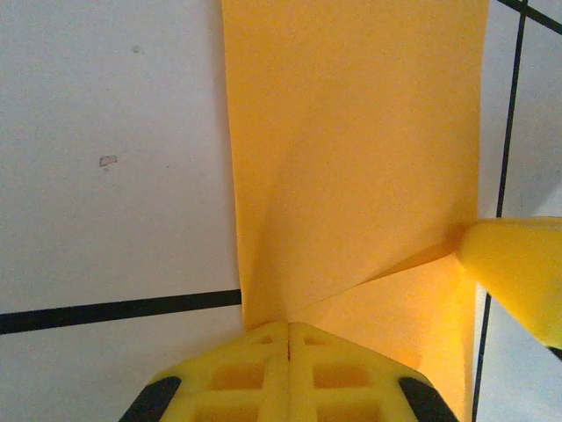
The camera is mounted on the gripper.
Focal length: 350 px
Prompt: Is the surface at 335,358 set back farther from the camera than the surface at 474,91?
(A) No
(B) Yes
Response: (A)

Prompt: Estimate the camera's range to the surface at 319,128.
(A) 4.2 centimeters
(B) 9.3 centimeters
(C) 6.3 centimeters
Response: (B)

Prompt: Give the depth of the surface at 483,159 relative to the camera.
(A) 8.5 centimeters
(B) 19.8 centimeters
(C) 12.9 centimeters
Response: (C)

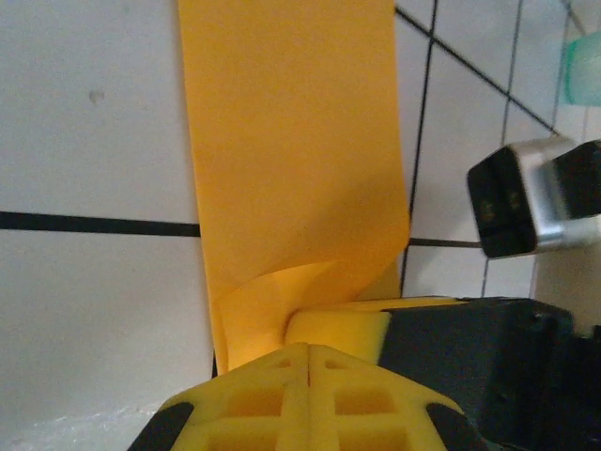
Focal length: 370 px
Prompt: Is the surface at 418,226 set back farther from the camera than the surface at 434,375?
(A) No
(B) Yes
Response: (B)

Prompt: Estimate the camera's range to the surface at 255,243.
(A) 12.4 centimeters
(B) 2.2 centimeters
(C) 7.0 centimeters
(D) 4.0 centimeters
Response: (A)

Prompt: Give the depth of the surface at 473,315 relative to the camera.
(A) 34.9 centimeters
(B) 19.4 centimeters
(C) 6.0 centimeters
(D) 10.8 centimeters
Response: (D)

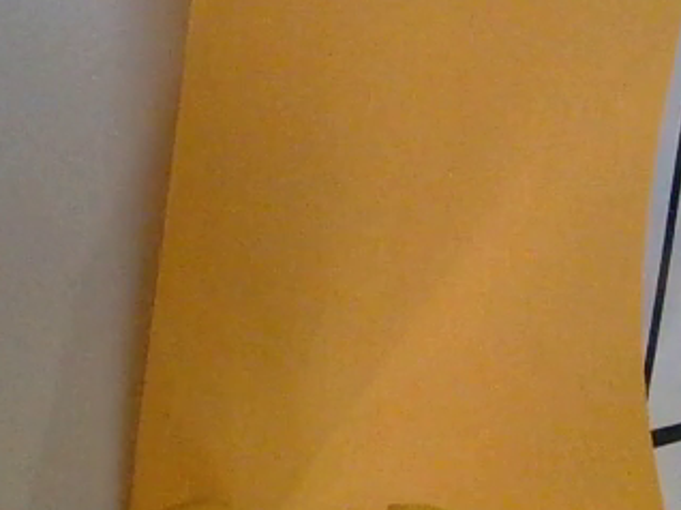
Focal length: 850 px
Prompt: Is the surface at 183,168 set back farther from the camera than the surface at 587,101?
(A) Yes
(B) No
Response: (B)

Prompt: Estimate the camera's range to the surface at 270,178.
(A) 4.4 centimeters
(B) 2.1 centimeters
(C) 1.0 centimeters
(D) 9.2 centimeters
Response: (D)

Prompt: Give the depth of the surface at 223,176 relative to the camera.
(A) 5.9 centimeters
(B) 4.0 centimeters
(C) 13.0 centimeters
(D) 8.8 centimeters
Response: (D)

